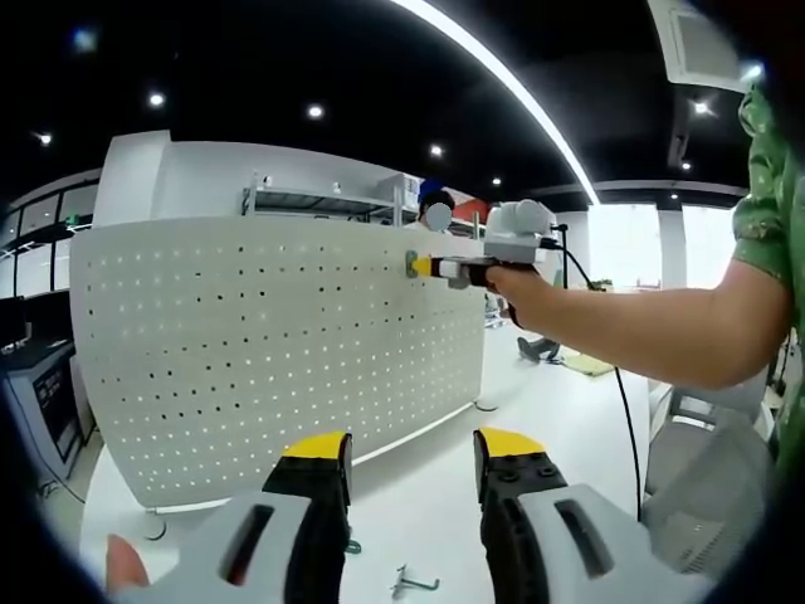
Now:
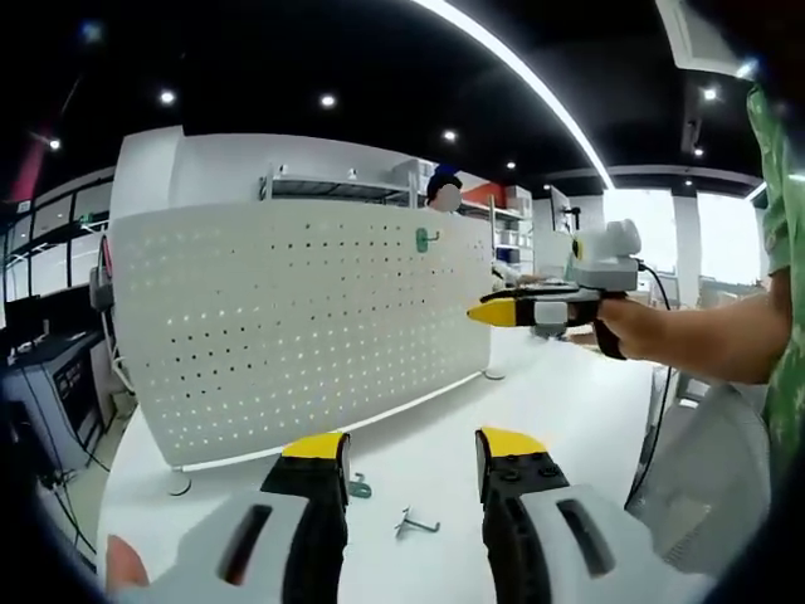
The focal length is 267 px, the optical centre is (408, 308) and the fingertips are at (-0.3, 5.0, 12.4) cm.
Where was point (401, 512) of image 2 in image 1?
[396, 572]
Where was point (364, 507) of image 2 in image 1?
[355, 563]
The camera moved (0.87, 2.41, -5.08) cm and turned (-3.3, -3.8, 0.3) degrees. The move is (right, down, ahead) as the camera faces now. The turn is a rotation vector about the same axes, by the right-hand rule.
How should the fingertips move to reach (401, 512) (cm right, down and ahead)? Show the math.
Match in image 1: (396, 572)
Lens distortion: too large to triangulate
Estimated depth ≈ 24.2 cm
Right of the camera ≈ -0.8 cm
Down from the camera ≈ 23.7 cm
From the fingertips = (right, down, depth) - fingertips = (-0.8, 23.7, 24.2) - (-0.3, 5.0, 12.4) = (-0.5, 18.7, 11.8) cm
Between the fingers? no
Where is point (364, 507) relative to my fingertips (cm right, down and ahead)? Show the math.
Match in image 1: (355, 563)
Lens distortion: too large to triangulate
Estimated depth ≈ 25.0 cm
Right of the camera ≈ -5.3 cm
Down from the camera ≈ 23.8 cm
From the fingertips = (right, down, depth) - fingertips = (-5.3, 23.8, 25.0) - (-0.3, 5.0, 12.4) = (-5.0, 18.8, 12.6) cm
Between the fingers? no
